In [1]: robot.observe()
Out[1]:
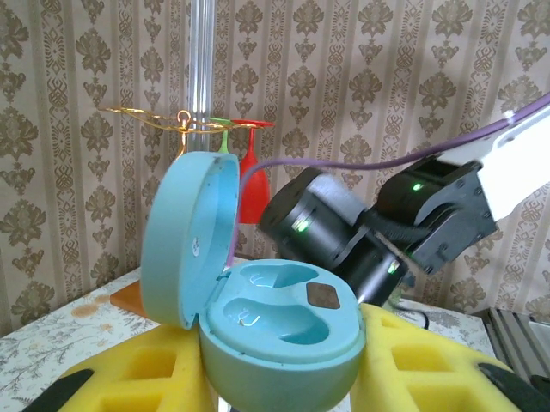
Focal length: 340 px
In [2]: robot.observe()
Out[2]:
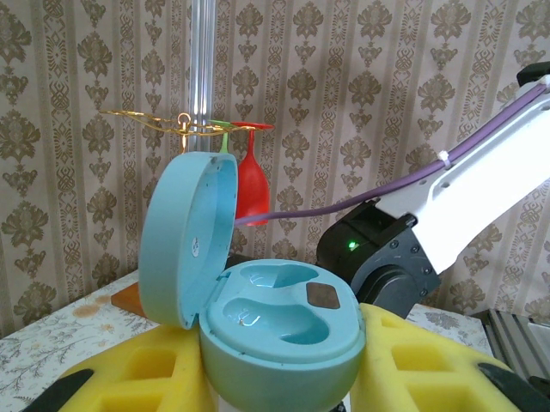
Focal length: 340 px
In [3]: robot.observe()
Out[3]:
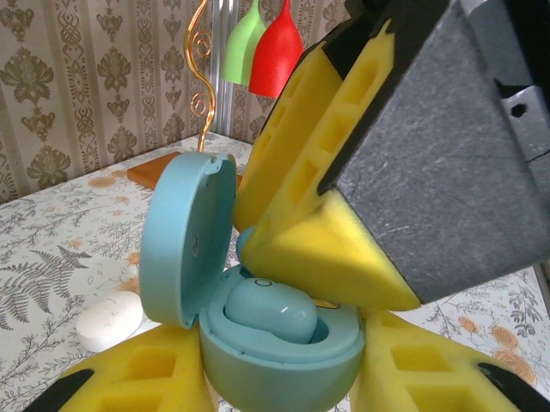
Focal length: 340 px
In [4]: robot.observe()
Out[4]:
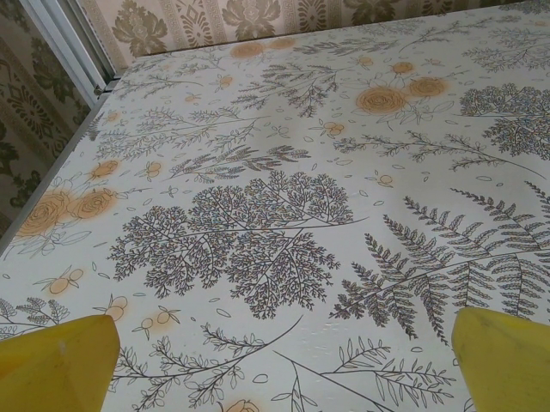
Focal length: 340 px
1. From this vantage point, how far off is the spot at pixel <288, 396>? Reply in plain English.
I'd estimate 14.6cm.
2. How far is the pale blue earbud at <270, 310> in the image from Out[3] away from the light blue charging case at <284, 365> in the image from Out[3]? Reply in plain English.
It comes to 1.2cm.
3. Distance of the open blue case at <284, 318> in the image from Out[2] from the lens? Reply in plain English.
The depth is 8.0cm.
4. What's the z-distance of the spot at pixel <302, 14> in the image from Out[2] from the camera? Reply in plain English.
The camera is 73.1cm from the spot at pixel <302, 14> in the image from Out[2].
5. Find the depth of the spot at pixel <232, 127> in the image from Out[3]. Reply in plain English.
87.6cm, roughly.
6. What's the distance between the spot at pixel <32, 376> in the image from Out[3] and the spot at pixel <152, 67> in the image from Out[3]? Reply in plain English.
Best guess: 55.5cm.
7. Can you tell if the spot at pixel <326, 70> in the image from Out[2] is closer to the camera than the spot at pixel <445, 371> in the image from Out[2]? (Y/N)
N.
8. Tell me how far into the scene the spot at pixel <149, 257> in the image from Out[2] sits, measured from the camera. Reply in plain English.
6.1cm from the camera.
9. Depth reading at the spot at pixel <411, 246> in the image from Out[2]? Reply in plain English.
It's 23.3cm away.
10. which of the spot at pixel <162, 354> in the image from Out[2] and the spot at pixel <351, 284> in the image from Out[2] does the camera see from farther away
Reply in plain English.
That's the spot at pixel <351, 284> in the image from Out[2].
